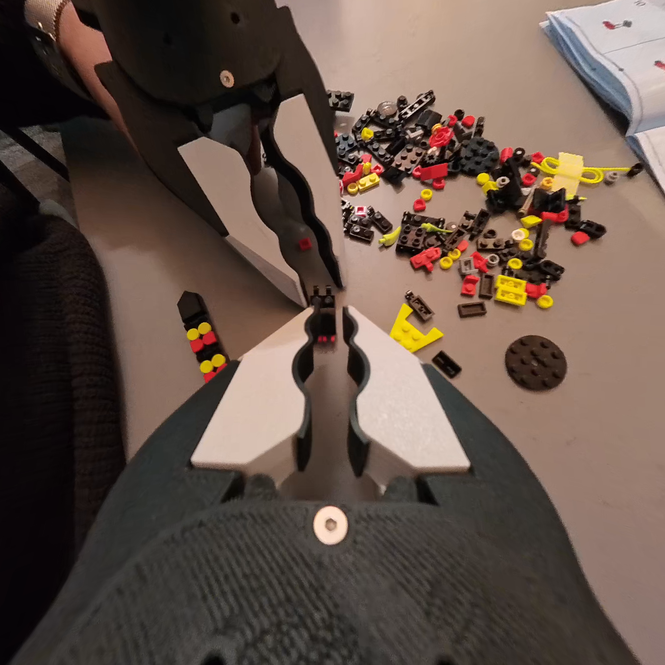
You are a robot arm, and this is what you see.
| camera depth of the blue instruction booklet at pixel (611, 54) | 0.20 m. |
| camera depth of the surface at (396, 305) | 0.18 m. |
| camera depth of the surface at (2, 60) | 0.17 m. |
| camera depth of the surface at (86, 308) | 0.18 m. |
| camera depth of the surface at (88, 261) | 0.19 m. |
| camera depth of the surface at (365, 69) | 0.24 m. |
